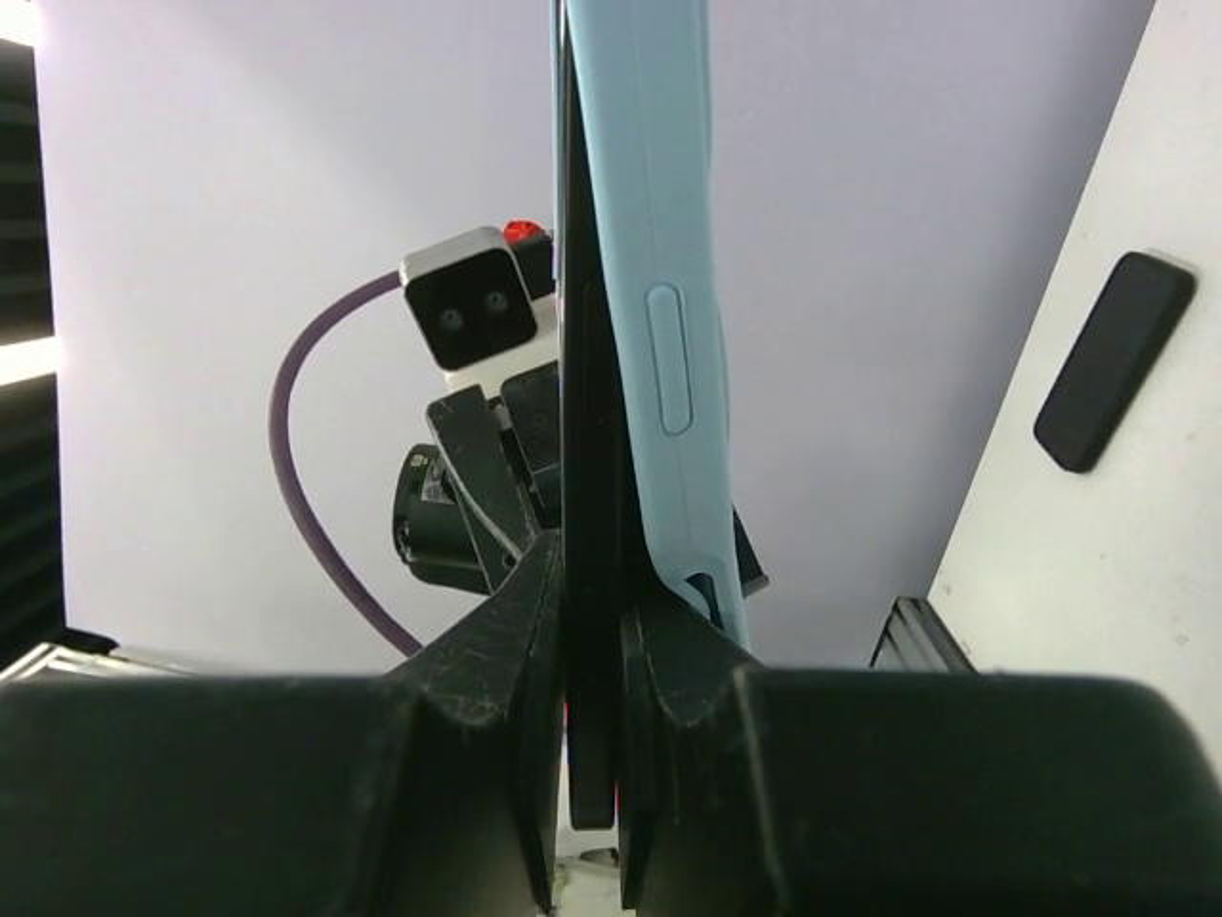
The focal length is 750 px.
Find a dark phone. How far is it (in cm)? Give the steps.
Location: (1148, 291)
Edge pixels: (1052, 457), (1165, 262)
Span in pixels = sqrt((1165 - 1052)**2 + (457 - 262)**2) = 225 px
Actual span ~ 14.8 cm
Depth = focal length * actual span / span in pixels = 750 * 14.8 / 225 = 49.3 cm
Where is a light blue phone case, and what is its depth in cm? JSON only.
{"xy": [638, 48], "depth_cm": 7.5}
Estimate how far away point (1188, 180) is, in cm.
48.7
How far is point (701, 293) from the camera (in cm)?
8.8
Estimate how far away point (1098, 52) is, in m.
0.62
